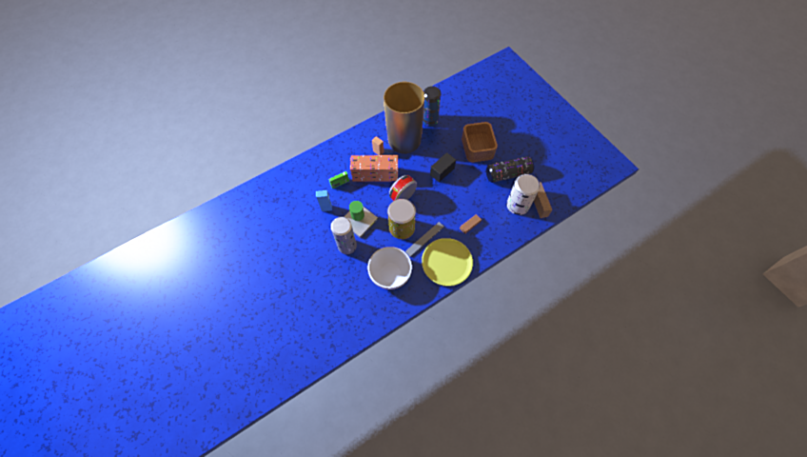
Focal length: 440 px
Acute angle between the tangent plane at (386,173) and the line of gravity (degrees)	1
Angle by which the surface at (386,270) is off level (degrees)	1
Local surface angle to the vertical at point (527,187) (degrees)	89
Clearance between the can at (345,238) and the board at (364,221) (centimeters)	1.5
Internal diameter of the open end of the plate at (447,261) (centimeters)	13.3
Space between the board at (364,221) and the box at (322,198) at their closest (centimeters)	4.6
